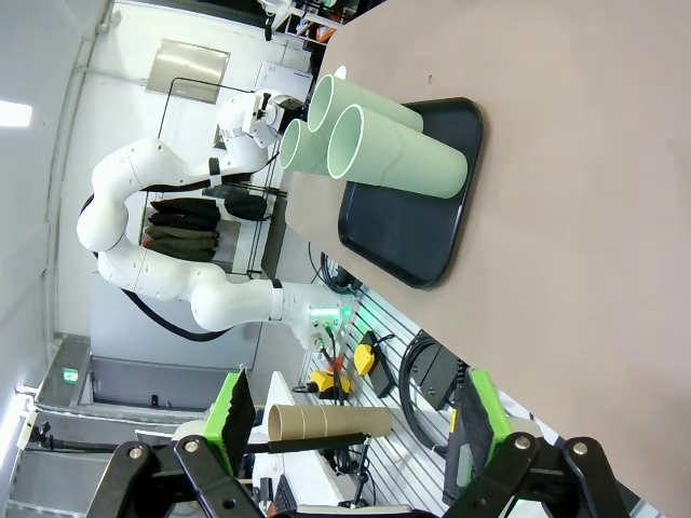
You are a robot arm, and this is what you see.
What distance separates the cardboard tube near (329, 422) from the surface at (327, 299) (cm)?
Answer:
~37.0 cm
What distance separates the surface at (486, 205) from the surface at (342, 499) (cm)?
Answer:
~75.4 cm
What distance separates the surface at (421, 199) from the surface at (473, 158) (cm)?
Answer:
~11.2 cm
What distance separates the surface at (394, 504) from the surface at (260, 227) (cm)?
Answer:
~401.9 cm
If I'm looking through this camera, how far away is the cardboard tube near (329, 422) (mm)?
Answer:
~711 mm
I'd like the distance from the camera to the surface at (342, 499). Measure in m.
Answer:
~0.826 m
